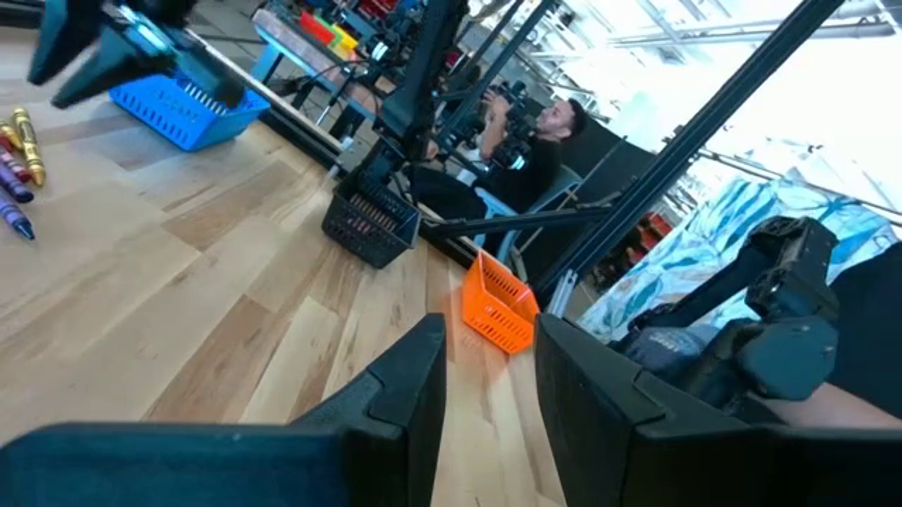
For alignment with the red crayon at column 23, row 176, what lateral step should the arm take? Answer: Left 30.0 cm.
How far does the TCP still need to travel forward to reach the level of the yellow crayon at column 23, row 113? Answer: 26.6 cm.
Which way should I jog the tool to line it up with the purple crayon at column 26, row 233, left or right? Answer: Left.
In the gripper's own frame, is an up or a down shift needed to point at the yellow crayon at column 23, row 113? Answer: Up.
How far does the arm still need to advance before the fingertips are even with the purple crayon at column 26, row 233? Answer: 16.2 cm.
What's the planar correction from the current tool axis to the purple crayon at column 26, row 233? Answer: Left 26.7 cm / down 2.3 cm.
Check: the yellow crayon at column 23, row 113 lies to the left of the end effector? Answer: Yep.
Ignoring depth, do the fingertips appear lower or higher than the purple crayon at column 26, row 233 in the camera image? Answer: Lower.
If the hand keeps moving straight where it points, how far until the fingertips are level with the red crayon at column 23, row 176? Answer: 20.6 cm.
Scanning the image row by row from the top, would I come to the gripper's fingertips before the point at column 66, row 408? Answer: Yep.
